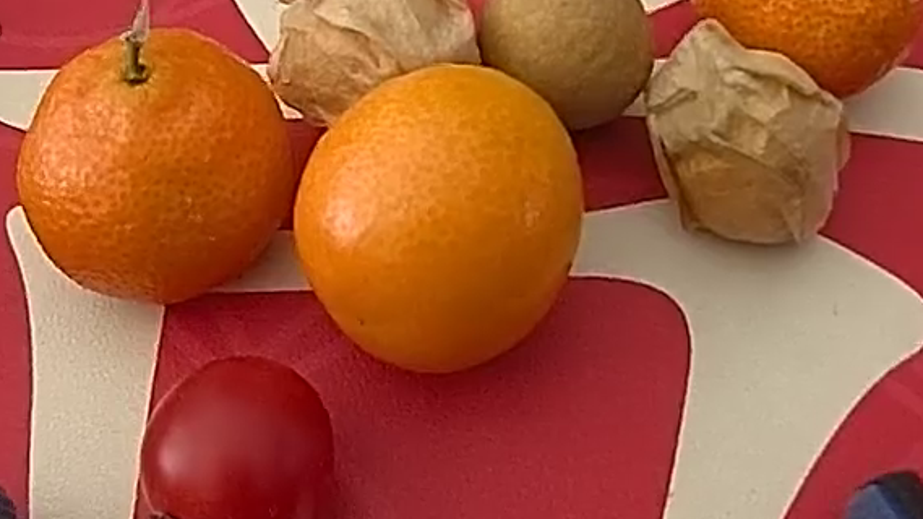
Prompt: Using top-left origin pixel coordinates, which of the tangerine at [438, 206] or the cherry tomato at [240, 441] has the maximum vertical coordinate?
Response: the cherry tomato

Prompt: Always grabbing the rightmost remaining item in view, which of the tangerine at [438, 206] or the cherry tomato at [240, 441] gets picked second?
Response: the cherry tomato

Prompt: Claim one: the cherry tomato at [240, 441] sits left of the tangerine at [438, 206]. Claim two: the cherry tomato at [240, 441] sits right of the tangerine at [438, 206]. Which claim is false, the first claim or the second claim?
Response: the second claim

